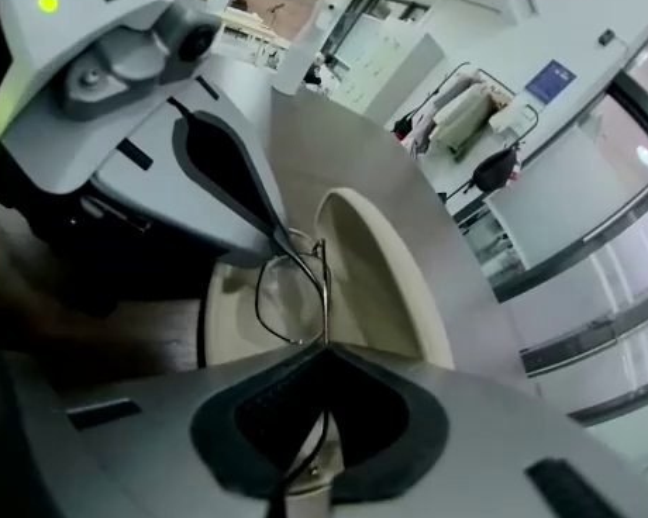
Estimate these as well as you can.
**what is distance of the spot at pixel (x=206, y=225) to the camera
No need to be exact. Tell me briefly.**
Roughly 9 cm.

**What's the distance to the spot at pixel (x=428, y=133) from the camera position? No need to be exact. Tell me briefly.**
Roughly 172 cm.

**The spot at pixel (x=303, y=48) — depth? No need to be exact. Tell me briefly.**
28 cm from the camera.

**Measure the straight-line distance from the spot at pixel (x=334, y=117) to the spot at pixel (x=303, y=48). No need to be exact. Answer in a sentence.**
I'd say 16 cm.

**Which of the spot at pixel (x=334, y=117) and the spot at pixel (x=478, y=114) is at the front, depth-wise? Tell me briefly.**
The spot at pixel (x=334, y=117), it seems.

